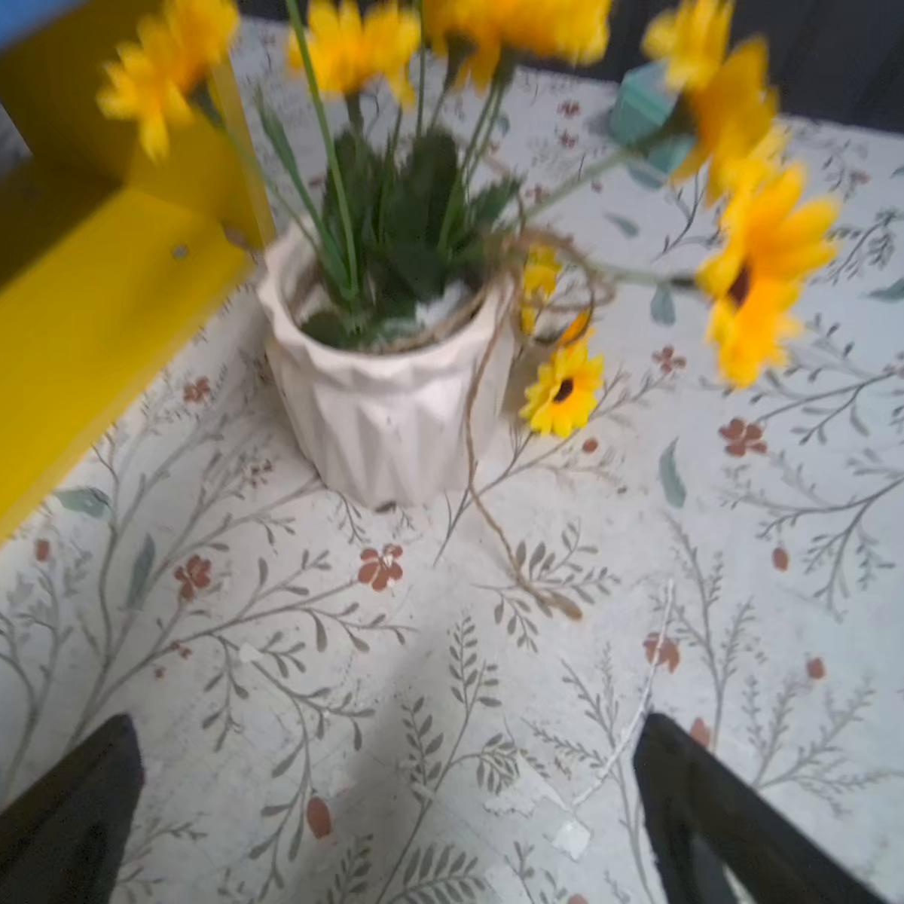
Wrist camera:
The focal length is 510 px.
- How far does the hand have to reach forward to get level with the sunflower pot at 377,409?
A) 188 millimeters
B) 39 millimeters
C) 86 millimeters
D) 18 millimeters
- C)
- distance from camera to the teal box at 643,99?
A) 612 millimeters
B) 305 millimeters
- B)
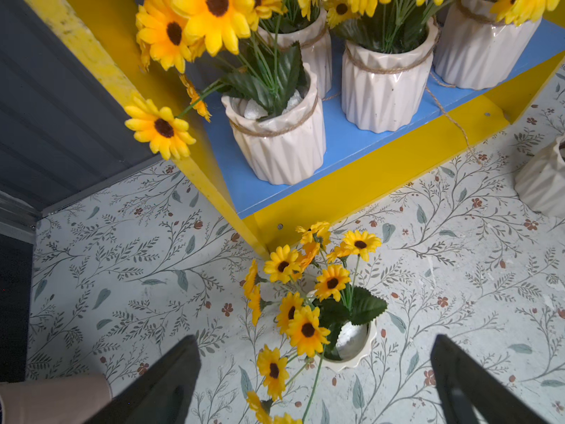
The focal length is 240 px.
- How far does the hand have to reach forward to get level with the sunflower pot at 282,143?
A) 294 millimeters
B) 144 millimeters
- B)
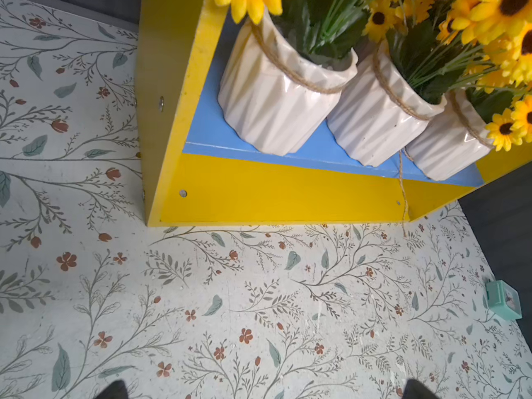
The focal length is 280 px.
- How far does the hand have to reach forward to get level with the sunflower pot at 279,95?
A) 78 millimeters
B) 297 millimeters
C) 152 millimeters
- C)
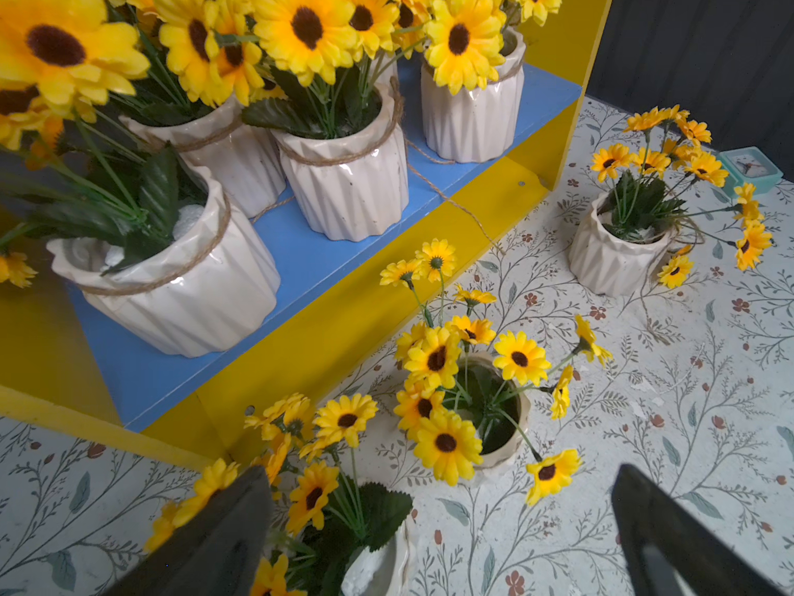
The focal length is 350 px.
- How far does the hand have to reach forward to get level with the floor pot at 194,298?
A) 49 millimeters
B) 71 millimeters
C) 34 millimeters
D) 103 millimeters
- D)
